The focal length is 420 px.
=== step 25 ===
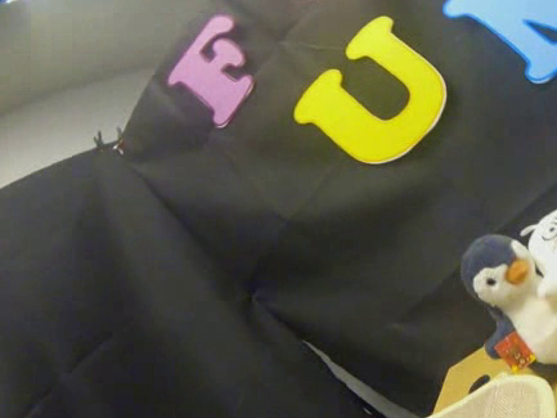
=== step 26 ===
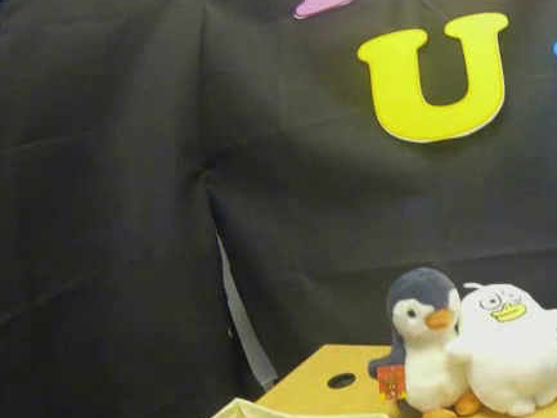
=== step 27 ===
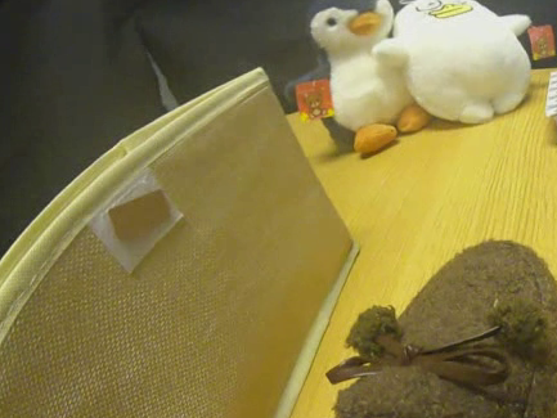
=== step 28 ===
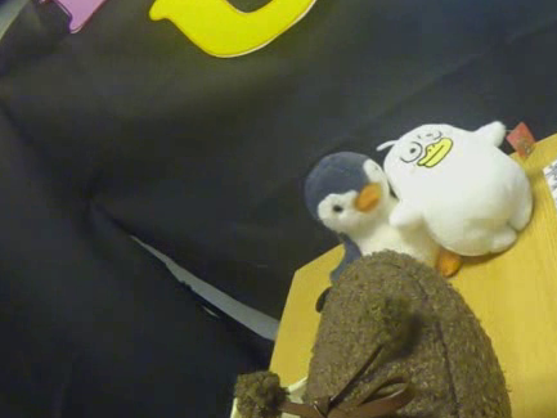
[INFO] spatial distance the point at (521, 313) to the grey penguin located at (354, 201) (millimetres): 240
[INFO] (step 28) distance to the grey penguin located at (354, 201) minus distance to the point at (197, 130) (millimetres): -422
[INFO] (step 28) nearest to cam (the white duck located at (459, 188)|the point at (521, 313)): point at (521, 313)
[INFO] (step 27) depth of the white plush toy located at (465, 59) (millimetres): 403
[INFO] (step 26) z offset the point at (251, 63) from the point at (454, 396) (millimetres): 647
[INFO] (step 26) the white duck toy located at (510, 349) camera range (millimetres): 431
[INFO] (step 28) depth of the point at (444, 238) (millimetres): 483
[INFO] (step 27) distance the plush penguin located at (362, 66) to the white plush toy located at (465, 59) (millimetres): 115
